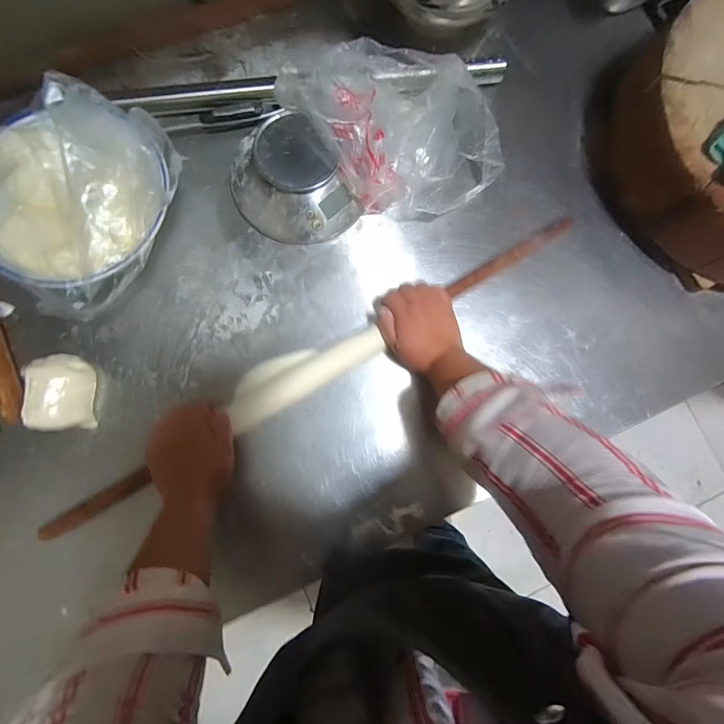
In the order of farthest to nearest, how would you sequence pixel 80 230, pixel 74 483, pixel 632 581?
pixel 74 483 → pixel 80 230 → pixel 632 581

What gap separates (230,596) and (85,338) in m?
0.38

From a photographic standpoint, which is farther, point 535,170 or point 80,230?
point 535,170

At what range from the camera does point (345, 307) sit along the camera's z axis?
1.607ft

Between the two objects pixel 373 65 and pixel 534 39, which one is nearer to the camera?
pixel 373 65

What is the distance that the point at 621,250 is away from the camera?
20.45 inches

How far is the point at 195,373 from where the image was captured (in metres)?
0.47

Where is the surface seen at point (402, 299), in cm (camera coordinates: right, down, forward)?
(5.0, -7.8, 44.7)

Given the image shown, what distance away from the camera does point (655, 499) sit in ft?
0.72

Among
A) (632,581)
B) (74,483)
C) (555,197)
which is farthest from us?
(555,197)

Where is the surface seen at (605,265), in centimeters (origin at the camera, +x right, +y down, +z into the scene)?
(34.8, -13.8, 51.1)

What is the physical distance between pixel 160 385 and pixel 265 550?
25.3 centimetres

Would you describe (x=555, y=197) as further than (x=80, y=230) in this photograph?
Yes

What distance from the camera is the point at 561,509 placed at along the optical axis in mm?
243

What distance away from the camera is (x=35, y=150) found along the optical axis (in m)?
0.40

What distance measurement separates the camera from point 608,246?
1.692 ft

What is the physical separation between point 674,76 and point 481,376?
45.2 cm

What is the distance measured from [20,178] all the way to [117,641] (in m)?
0.48

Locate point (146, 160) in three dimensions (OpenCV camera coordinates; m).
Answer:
(-0.242, -0.227, 0.402)

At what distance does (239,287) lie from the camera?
491 millimetres

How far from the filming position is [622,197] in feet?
1.68

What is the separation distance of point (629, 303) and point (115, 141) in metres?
0.68

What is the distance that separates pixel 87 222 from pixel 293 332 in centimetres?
24.6
